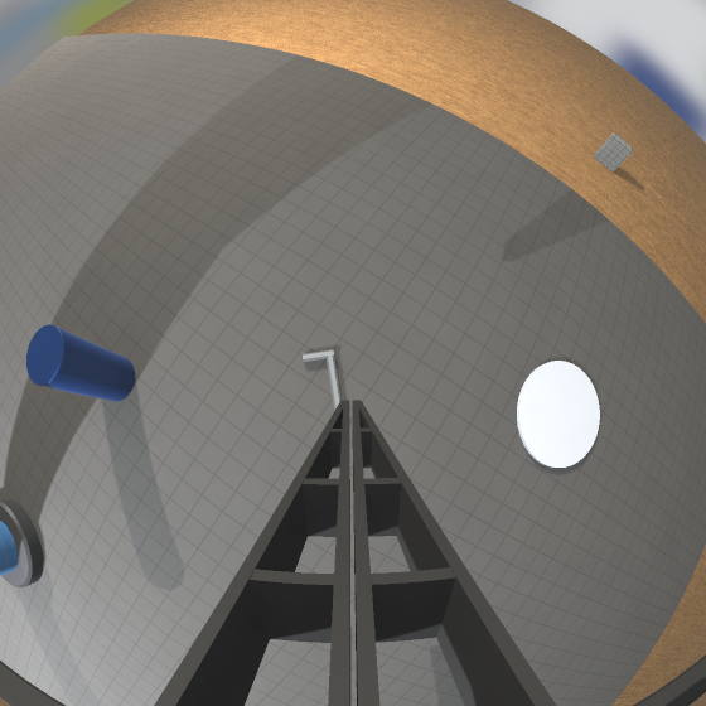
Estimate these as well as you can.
The direct distance between the surface at <522, 78> and the hex key seen at <330, 371> works out to 245.2 cm.
When the cylinder seen at <77, 366> and the coaster seen at <557, 414> are compared by distance to the camera, the closer is the cylinder.
The distance between the lens and the hex key seen at <330, 371> is 23.7 cm.
The surface at <421, 489> lies at roughly 22.7 cm from the camera.
Along the camera's viewing axis, the surface at <676, 525> is 22.4 cm out.
Between the coaster seen at <557, 414> and the cylinder seen at <77, 366>, the distance is 34.4 cm.
